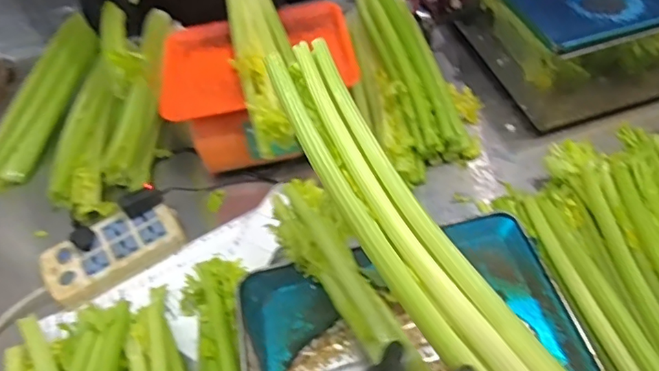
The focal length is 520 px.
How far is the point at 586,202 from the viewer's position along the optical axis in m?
0.643

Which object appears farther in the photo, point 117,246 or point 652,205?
point 117,246

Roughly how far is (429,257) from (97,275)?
50.9 centimetres

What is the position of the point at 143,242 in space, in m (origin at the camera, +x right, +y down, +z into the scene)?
(-0.257, 0.080, 0.741)

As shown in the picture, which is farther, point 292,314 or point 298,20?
point 298,20

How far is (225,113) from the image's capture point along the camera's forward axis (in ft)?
2.561

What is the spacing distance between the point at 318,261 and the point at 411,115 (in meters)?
0.363

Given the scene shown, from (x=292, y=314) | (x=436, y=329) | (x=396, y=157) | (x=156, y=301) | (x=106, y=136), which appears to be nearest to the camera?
(x=436, y=329)

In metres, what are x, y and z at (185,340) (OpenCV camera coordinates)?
(-0.181, 0.196, 0.666)

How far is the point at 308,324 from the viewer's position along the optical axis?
54.7 cm

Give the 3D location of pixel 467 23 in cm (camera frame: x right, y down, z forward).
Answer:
(25.4, -29.5, 95.1)

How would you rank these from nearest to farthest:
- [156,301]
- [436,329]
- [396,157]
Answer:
[436,329] < [156,301] < [396,157]

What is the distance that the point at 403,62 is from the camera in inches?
33.41

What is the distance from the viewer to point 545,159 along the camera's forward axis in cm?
69.9

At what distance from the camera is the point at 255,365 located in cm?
51.8

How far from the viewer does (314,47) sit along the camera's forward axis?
44.6cm

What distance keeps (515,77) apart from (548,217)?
28.0 centimetres

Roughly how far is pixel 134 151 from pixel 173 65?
0.152 metres

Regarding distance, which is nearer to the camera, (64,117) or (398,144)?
(398,144)

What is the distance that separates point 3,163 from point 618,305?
35.86 inches

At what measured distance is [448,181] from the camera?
0.775m

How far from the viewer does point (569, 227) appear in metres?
0.631

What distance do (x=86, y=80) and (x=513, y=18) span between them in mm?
726
